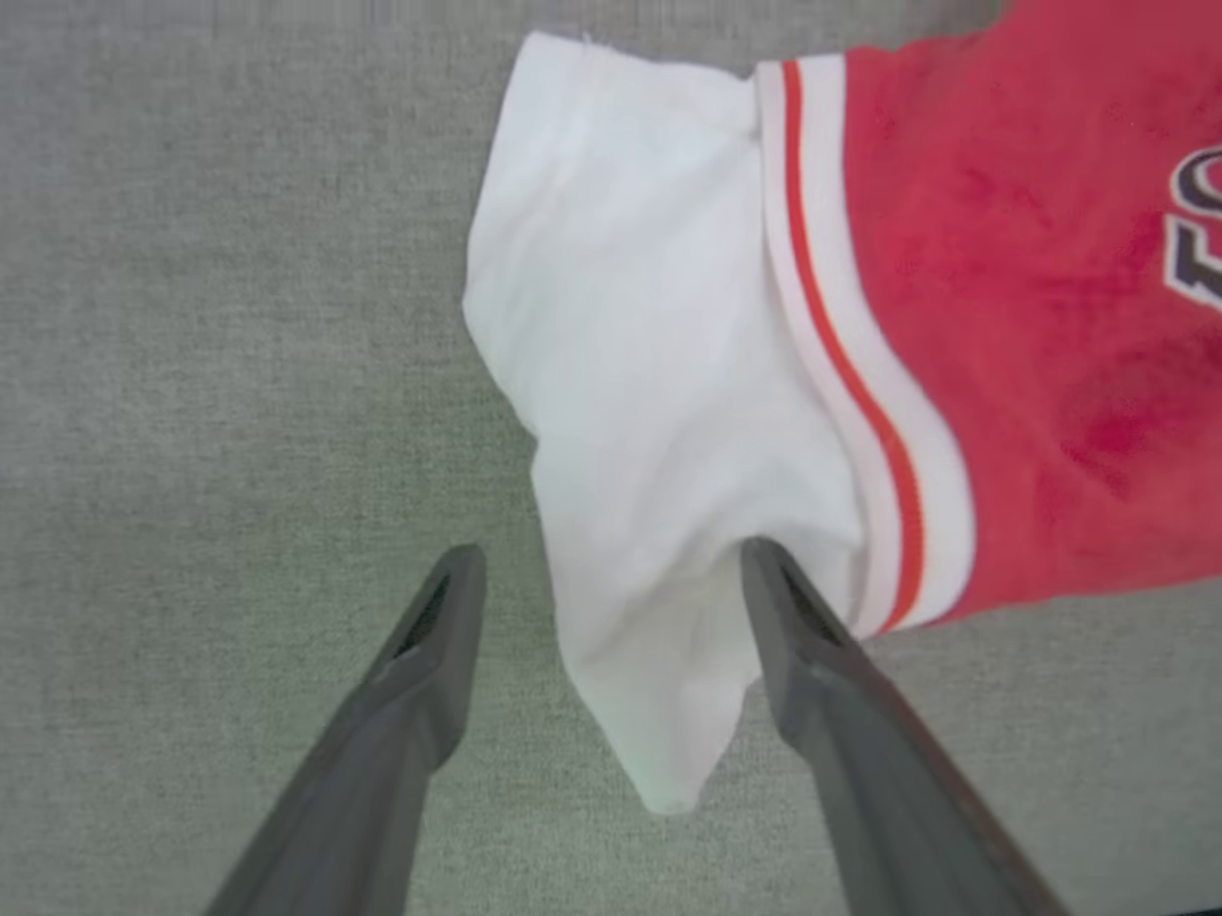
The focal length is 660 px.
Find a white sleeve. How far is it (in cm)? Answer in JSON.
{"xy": [636, 401], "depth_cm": 13.4}
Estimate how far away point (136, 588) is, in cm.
14.2
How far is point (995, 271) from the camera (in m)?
0.137
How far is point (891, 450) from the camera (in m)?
0.128
